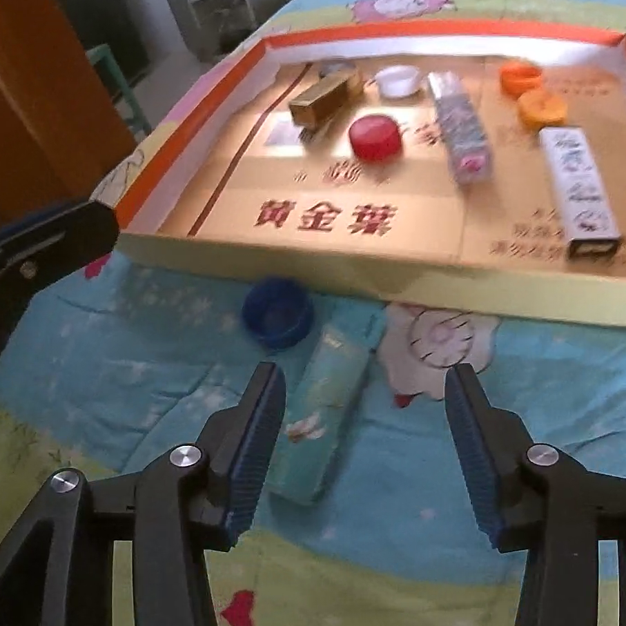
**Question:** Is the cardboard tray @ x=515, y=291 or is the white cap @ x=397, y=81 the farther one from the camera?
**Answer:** The white cap is more distant.

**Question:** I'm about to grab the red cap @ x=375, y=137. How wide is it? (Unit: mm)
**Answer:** Around 28 millimeters, I'd say.

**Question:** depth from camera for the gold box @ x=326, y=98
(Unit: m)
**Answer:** About 0.255 meters.

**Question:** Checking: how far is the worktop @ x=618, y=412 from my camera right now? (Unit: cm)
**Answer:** It's 13.0 centimeters away.

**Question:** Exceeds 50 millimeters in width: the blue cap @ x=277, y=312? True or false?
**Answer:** False

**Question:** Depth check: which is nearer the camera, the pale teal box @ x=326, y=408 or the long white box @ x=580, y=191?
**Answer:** The closer one is the pale teal box.

